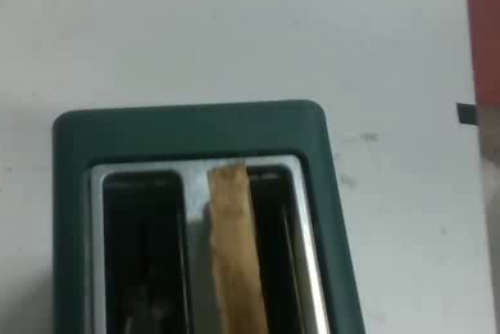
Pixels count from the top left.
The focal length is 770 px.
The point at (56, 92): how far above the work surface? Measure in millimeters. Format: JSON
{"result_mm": 0}
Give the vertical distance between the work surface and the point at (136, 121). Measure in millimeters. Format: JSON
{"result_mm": 165}
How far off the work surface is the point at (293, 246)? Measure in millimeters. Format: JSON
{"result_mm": 155}
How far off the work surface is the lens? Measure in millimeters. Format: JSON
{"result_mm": 457}
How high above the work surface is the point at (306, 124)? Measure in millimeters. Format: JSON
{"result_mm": 167}
